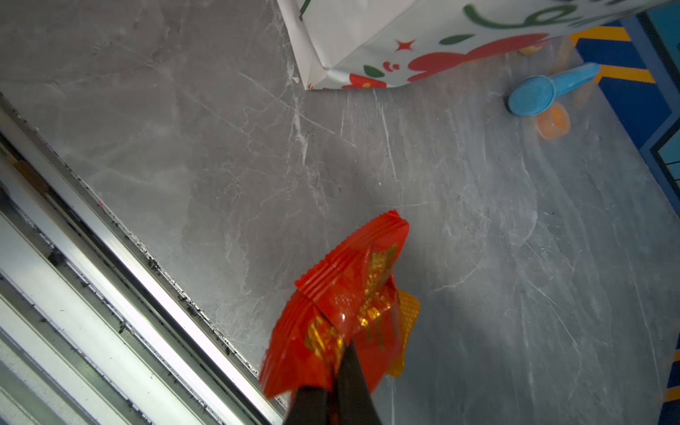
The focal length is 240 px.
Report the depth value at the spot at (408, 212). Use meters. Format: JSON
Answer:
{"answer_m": 0.273}
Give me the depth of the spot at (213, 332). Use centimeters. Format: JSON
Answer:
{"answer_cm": 21.6}
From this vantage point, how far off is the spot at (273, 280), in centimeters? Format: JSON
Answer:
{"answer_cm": 21.6}
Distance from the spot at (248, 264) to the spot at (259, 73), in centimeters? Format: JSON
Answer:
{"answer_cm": 17.4}
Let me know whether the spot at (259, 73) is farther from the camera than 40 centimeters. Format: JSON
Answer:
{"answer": false}
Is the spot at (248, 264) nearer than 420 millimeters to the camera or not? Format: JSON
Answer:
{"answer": true}
